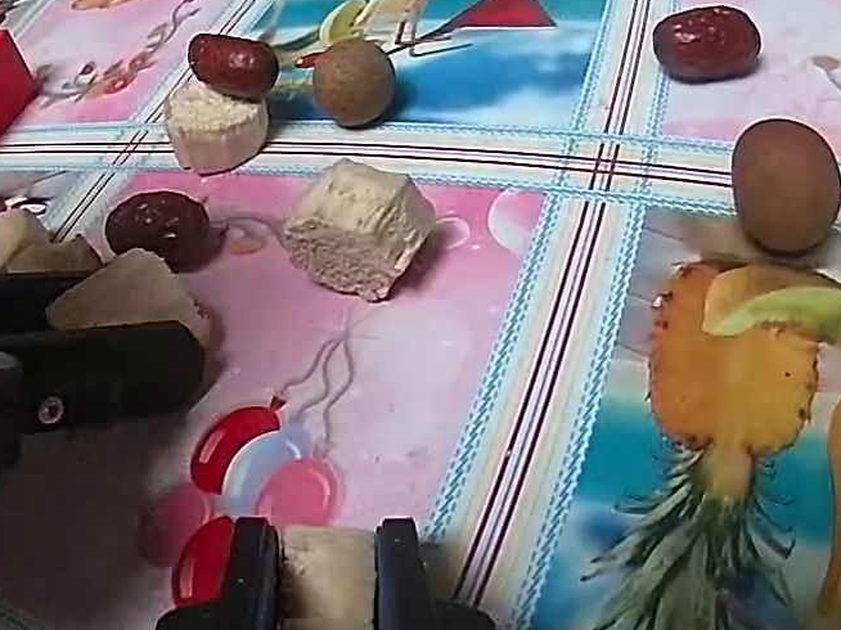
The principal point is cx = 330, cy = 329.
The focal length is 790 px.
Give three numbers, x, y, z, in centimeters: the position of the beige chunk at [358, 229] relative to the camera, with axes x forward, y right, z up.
(15.2, 0.7, 2.1)
